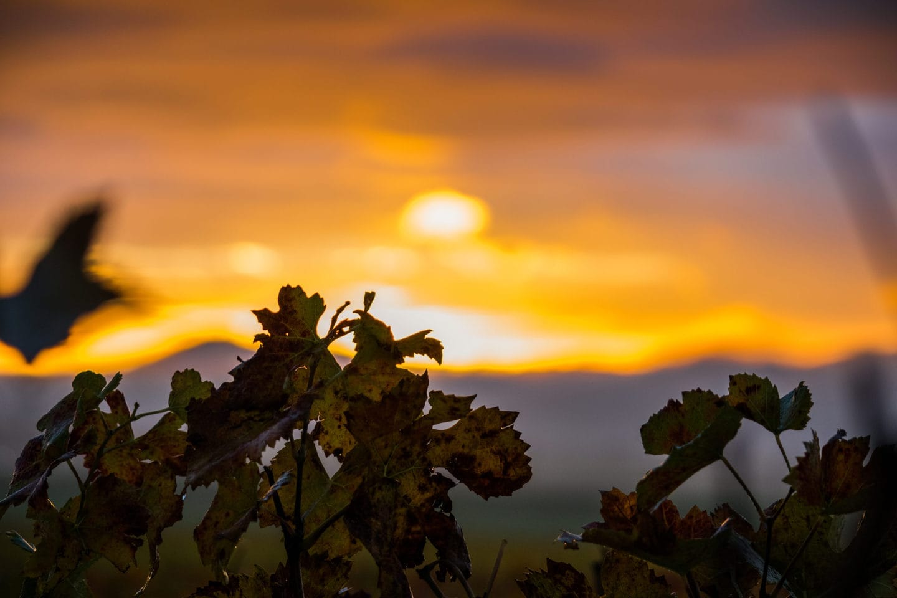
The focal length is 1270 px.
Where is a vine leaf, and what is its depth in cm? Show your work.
Location: (255, 393)
Opposite edges: (195, 487), (317, 295)
Size in pixels = √((317 - 195)² + (487 - 295)²) = 227 px
Actual size ≈ 13.9 cm
Distance from the camera = focal length · actual size / size in pixels = 1270 · 13.9 / 227 = 77.8 cm
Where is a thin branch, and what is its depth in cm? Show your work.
Location: (278, 504)
Opposite edges: (266, 465), (288, 541)
Size in pixels = √((288 - 266)² + (541 - 465)²) = 79 px
Actual size ≈ 4.7 cm
Distance from the camera = focal length · actual size / size in pixels = 1270 · 4.7 / 79 = 75.6 cm
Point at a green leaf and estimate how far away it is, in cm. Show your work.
Location: (656, 532)
Opposite edges: (586, 526), (724, 545)
Size in pixels = √((724 - 586)² + (545 - 526)²) = 139 px
Actual size ≈ 7.7 cm
Distance from the camera = focal length · actual size / size in pixels = 1270 · 7.7 / 139 = 70.4 cm
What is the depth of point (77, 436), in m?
0.916
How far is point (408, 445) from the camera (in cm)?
77.5
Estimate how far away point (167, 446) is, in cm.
94.1
